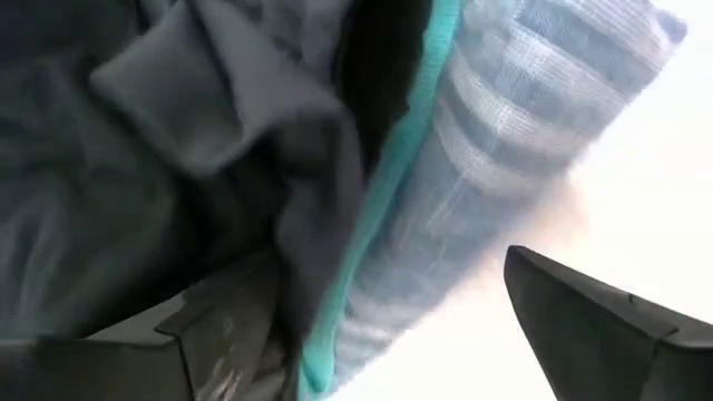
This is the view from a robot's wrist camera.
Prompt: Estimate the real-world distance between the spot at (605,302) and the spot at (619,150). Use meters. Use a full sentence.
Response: The spot at (605,302) and the spot at (619,150) sit about 0.078 meters from each other.

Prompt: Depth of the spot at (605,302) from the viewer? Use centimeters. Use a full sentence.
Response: In camera coordinates, the spot at (605,302) has a depth of 7.3 centimeters.

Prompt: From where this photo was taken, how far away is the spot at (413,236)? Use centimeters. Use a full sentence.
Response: Measured from the camera, the spot at (413,236) is 11.0 centimeters away.

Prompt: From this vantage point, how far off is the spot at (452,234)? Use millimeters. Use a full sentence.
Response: From the lens, the spot at (452,234) is about 112 millimeters away.

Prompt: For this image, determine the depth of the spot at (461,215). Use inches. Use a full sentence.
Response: Seen from the camera, the spot at (461,215) lies at a depth of 4.2 inches.

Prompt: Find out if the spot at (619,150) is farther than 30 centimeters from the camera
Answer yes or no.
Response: no

